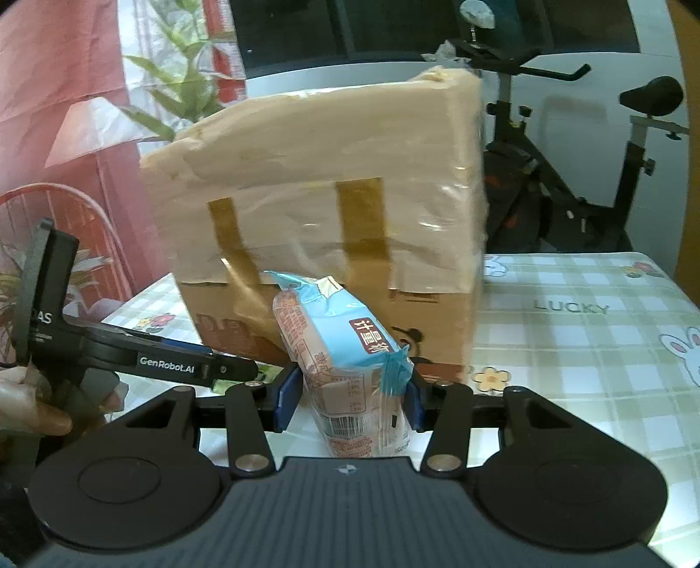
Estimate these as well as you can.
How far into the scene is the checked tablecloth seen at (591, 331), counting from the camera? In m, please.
0.249

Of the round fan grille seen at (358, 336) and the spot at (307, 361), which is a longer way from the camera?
No round fan grille in view.

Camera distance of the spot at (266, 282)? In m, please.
0.244

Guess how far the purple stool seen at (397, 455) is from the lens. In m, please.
Not in view.

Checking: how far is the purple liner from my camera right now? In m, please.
Purple liner not found.

